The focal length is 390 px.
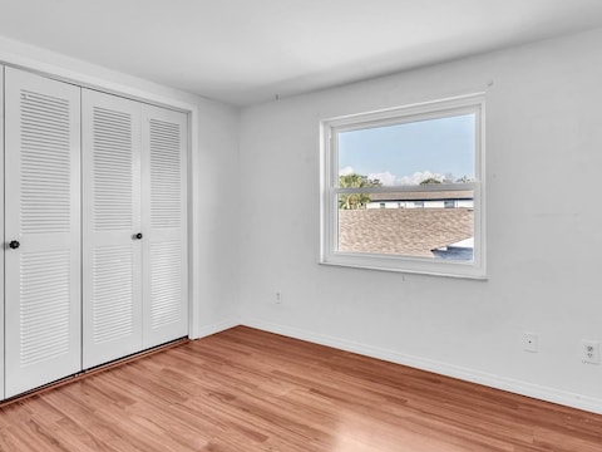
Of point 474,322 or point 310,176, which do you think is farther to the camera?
point 310,176

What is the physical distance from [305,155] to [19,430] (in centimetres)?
283

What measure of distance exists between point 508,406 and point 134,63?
11.3 feet

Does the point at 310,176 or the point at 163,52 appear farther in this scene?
the point at 310,176

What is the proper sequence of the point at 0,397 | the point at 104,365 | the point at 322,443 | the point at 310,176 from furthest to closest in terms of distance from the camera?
the point at 310,176 > the point at 104,365 > the point at 0,397 > the point at 322,443

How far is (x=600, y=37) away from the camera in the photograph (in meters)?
2.28

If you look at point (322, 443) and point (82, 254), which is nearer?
point (322, 443)

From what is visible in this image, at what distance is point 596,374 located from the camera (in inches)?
91.7

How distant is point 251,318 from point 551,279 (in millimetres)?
2725

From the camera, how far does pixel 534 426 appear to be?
219 centimetres

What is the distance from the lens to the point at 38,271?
8.63ft

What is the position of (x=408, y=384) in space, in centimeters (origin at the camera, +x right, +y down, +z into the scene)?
(75, 111, 272)

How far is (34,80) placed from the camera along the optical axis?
258 centimetres

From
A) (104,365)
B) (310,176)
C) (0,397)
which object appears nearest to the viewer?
(0,397)

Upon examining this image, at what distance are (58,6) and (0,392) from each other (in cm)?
233

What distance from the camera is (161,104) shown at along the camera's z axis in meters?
3.36

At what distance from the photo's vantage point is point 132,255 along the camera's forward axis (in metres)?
3.21

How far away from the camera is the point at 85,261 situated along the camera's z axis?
2.90 meters

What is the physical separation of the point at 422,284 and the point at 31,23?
307cm

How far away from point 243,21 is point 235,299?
9.05 feet

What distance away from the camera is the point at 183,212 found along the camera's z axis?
3.62 meters

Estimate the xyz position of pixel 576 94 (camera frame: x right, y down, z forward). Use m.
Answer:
(1.69, -0.81, 2.36)

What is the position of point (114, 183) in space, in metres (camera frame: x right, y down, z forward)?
(-1.48, -0.34, 3.07)
